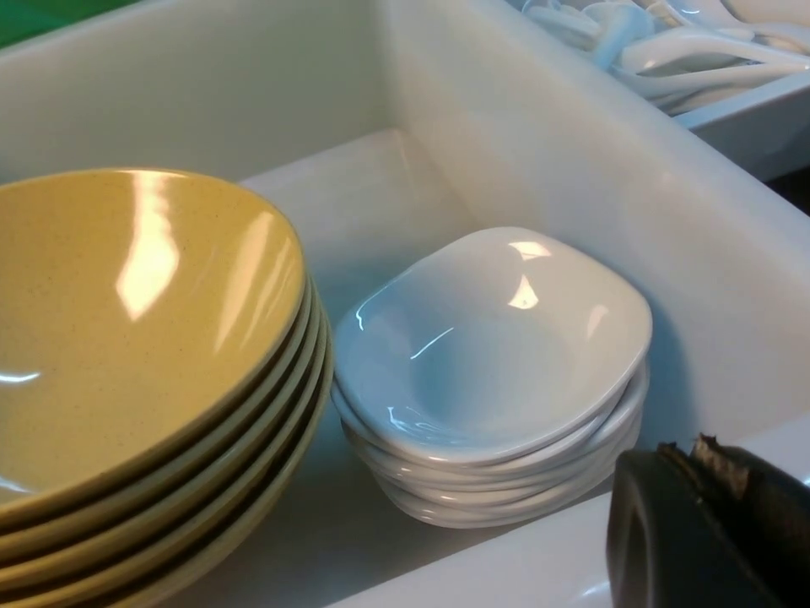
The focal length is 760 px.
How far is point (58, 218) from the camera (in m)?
0.36
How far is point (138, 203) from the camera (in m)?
0.36
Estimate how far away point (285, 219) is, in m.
0.31
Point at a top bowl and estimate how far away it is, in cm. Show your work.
Location: (493, 347)
Opposite edges: (376, 433), (606, 267)
Size in pixels = √((606 − 376)² + (433 − 267)²) = 284 px
Physical size ≈ 12.4 cm
Depth = focal length × physical size ÷ size in pixels = 760 × 12.4 ÷ 284 = 33.2 cm
